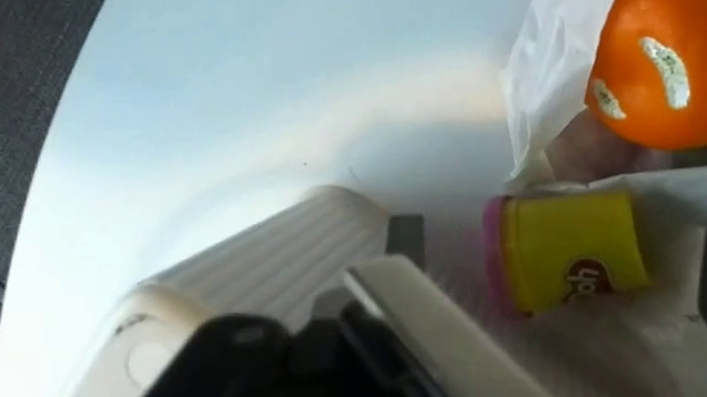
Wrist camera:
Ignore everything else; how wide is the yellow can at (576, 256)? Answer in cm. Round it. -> My estimate is 6 centimeters.
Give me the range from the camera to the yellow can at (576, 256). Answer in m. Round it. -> I'd estimate 0.30 meters.
